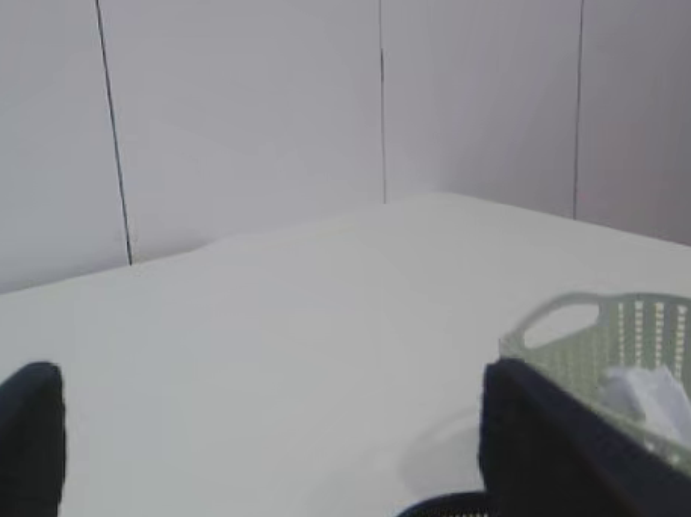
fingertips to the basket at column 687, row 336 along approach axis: 30.6 cm.
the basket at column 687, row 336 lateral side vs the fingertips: Right.
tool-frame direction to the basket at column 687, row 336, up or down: Down.
